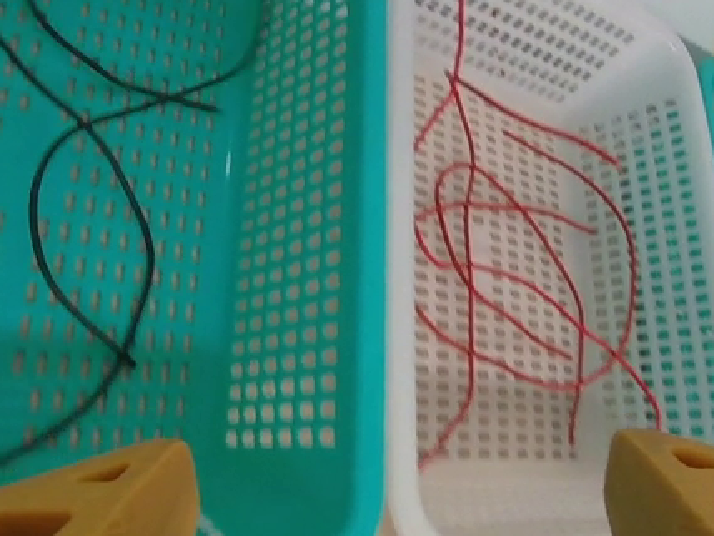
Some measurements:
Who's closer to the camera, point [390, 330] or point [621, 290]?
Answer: point [390, 330]
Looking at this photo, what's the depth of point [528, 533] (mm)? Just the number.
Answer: 299
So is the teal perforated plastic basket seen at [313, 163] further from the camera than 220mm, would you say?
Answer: Yep
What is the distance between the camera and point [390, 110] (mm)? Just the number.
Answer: 296
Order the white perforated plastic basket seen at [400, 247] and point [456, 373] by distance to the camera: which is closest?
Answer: white perforated plastic basket seen at [400, 247]
